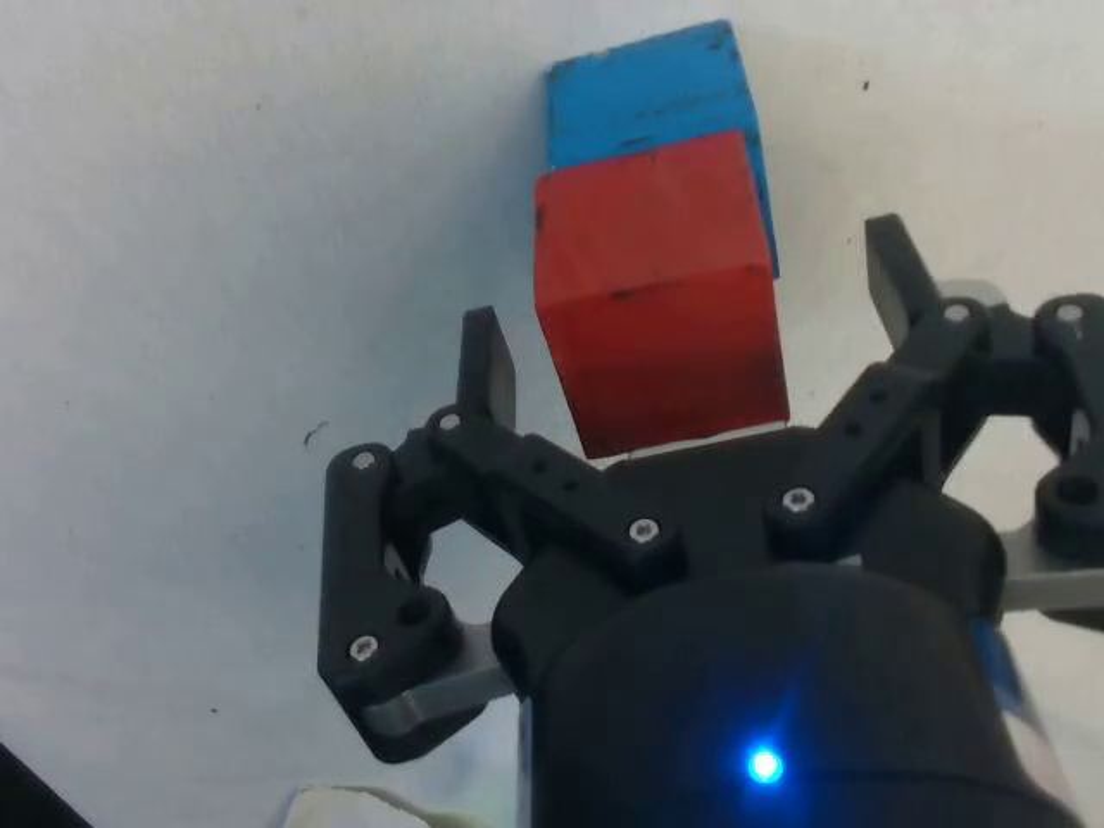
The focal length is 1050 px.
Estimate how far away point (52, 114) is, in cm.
29.2
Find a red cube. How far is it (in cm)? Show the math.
Pixel: (658, 314)
Edge pixels: (541, 320), (772, 272)
Size in the image = √((772 - 541)² + (320 - 272)²) = 236 px
Physical size ≈ 4.5 cm
Depth = focal length × physical size / size in the image = 1050 × 4.5 / 236 = 20.0 cm
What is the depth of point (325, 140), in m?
0.30
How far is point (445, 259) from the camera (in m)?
0.33
